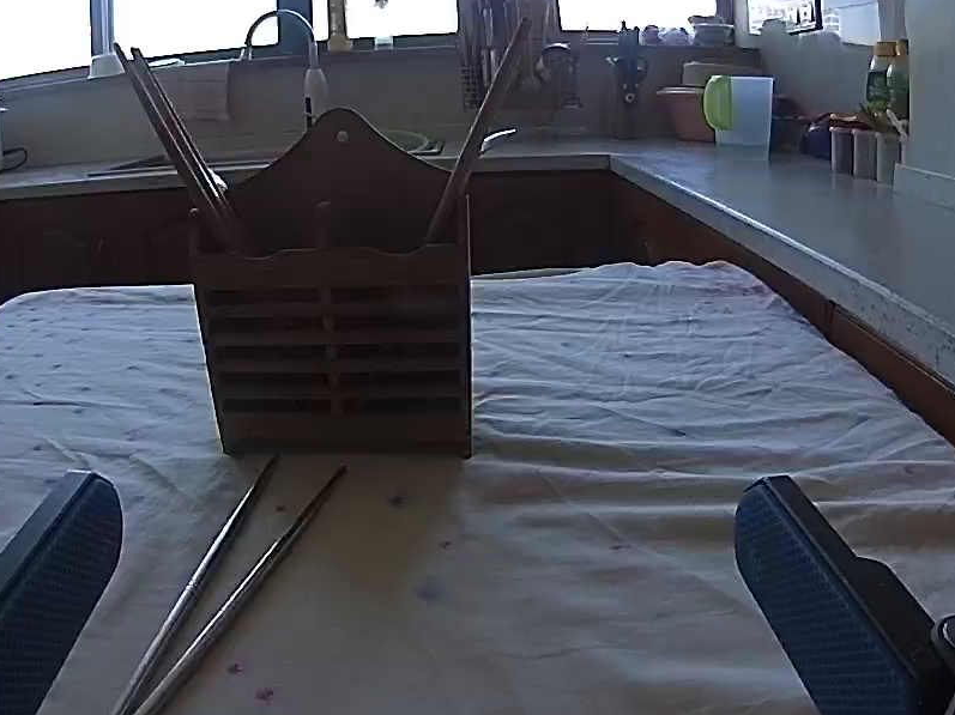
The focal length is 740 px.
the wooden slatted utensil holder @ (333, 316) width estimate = 13.5 cm.
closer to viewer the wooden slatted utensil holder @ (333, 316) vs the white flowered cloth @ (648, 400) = The wooden slatted utensil holder.
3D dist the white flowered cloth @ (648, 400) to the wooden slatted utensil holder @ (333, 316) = 19.2 cm.
